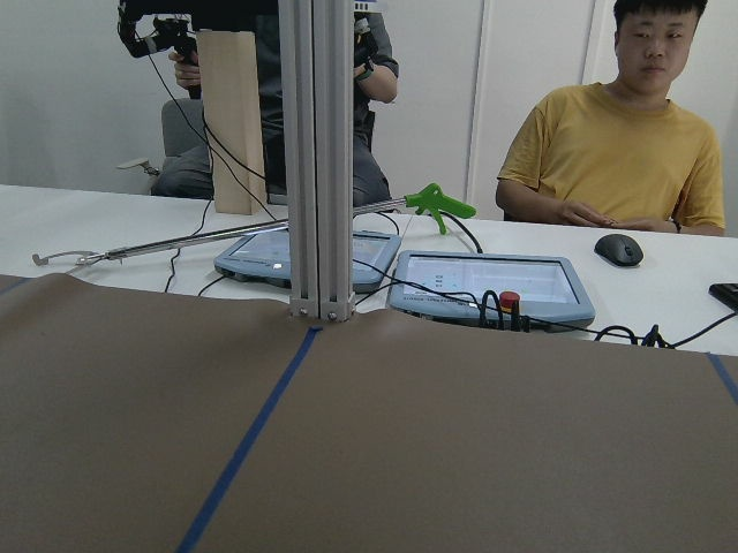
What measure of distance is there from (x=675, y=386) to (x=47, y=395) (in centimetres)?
56.0

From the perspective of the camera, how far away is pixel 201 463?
39.4 cm

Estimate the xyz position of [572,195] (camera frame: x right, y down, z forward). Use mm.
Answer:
(514, -202, 1356)

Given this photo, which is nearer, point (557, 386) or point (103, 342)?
point (557, 386)

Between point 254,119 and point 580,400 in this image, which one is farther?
point 254,119

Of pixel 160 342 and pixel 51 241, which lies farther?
pixel 51 241

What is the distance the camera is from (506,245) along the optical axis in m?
1.074

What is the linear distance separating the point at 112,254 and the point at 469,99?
1744mm

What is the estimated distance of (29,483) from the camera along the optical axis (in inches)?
14.73

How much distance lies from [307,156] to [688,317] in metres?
0.655

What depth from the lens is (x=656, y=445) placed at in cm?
41.6

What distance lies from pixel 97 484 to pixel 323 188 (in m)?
0.309

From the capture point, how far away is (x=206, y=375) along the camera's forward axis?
1.623 feet

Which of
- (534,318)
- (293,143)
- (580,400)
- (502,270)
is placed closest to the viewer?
(580,400)

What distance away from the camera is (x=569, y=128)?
4.613 feet

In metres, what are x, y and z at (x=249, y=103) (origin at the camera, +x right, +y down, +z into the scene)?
(-0.267, -0.380, 1.179)

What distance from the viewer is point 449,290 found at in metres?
0.825

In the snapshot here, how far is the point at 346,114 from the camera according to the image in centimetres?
49.1

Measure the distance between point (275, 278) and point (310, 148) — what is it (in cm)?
40.2

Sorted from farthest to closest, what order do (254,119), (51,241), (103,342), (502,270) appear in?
(254,119)
(51,241)
(502,270)
(103,342)

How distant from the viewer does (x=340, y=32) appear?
0.462m

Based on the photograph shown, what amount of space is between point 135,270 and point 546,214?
0.964 meters

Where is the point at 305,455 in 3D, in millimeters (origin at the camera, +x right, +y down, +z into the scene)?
(-49, 137, 403)
